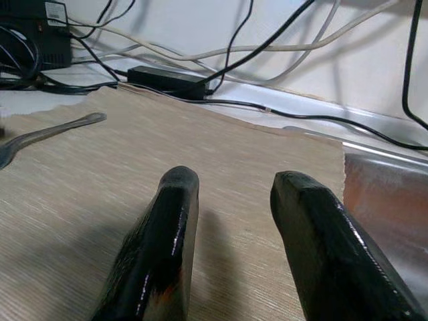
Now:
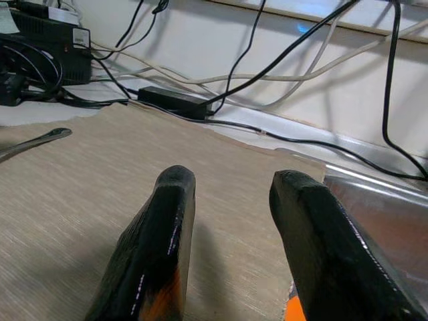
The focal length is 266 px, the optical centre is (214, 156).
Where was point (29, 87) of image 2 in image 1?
[2, 75]
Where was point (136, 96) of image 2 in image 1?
[125, 78]
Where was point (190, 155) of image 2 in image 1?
[195, 141]
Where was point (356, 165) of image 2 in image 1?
[371, 140]
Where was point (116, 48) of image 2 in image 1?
[98, 23]
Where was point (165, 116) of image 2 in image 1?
[160, 98]
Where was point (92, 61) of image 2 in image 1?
[72, 40]
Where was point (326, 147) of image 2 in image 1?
[337, 122]
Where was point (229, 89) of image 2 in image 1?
[228, 64]
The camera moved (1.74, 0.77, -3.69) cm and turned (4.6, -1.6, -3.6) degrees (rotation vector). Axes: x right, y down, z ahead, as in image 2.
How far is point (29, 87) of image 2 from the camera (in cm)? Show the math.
In image 1: (2, 75)
Lens distortion: small
Without the rotation = (2, 75) rotated by (-4.6, 1.6, 3.6) degrees = (23, 87)
Disparity in x = 23 − 29 = -6 px, too small to triangulate
Depth by eye ≈ 42.4 cm
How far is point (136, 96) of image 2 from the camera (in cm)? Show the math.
In image 1: (125, 78)
Lens distortion: small
Without the rotation = (125, 78) rotated by (-4.6, 1.6, 3.6) degrees = (139, 96)
Disparity in x = 139 − 136 = 3 px, too small to triangulate
Depth by eye ≈ 52.3 cm
